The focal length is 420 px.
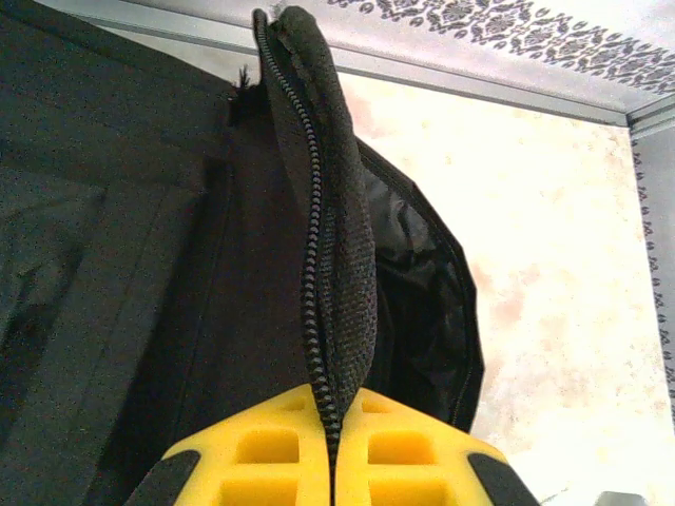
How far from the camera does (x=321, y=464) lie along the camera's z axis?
62 millimetres

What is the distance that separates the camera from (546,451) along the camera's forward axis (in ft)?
1.574

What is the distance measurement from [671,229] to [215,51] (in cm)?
71.9

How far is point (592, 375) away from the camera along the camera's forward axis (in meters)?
0.530

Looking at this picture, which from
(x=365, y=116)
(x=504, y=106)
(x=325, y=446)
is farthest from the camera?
(x=504, y=106)

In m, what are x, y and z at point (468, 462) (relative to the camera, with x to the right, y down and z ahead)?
(0.021, 0.031, 0.061)

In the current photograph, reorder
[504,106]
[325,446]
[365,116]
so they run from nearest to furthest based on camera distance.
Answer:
1. [325,446]
2. [365,116]
3. [504,106]

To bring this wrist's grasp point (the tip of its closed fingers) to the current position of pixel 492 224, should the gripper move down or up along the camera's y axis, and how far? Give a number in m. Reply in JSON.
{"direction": "up", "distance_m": 0.073}

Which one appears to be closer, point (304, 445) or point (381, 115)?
point (304, 445)

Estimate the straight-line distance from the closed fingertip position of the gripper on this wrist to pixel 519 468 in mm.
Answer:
468

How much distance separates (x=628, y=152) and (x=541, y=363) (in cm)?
37.8

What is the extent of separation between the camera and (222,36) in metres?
0.386

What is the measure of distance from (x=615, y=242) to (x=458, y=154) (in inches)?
11.62

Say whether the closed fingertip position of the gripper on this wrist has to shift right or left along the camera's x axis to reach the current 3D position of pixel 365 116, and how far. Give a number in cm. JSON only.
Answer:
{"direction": "right", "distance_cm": 3.6}

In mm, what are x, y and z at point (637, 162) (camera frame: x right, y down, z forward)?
(521, -159, 696)

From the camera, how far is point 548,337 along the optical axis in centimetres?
50.6

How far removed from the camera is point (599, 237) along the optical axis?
0.574 meters

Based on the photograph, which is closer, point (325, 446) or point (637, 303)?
point (325, 446)

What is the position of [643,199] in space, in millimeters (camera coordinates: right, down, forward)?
(525, -95, 687)

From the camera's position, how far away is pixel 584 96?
60.3 cm

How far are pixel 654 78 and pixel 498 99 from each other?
247 millimetres

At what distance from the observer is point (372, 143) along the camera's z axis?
1.430 feet

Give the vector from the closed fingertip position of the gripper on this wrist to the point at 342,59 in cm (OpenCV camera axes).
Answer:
(1.2, -24.5, 34.8)

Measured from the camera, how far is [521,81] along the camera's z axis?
1.814 ft

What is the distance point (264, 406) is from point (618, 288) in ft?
2.131

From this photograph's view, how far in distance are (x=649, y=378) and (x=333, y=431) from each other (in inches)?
27.27

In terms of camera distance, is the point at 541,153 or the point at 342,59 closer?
the point at 342,59
